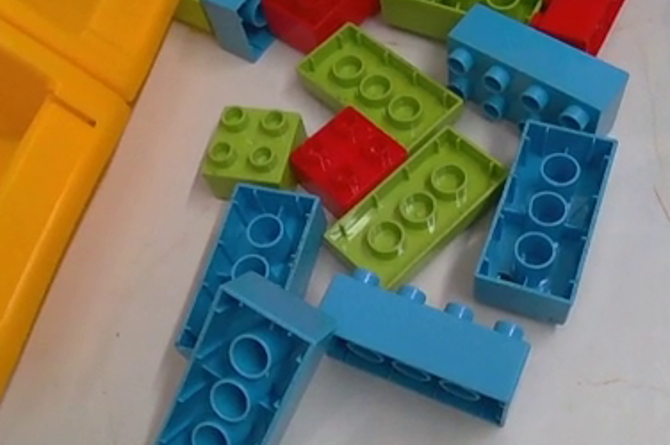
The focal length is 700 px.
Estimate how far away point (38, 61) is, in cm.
25.0
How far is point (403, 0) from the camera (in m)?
0.28
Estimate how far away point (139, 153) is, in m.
0.29
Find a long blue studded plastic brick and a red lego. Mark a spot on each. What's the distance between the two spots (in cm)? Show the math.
Long blue studded plastic brick: pixel (508, 68), depth ~ 25.1 cm
Red lego: pixel (350, 157), depth ~ 25.6 cm
Difference across the image ~ 6.5 cm
Depth difference = 25.6 - 25.1 = 0.5 cm
Straight-line distance = sqrt(difference across the image**2 + depth difference**2) = sqrt(6.5**2 + 0.5**2) = 6.5 cm
